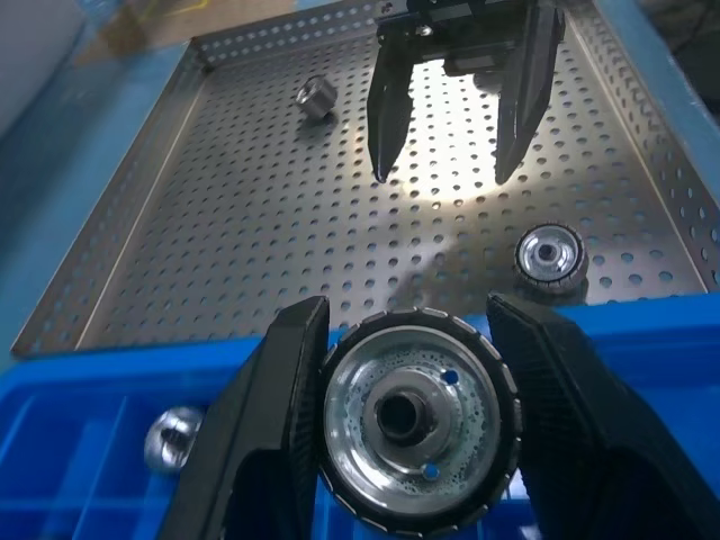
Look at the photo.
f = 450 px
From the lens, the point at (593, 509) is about 2.5 in away.
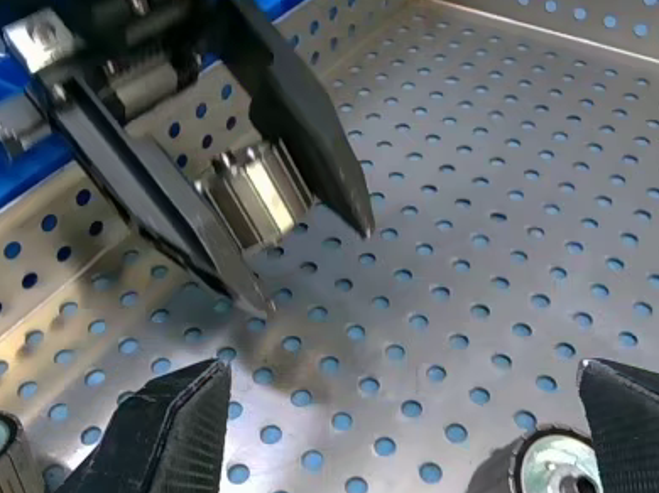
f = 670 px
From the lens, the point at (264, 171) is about 7.0 in away.
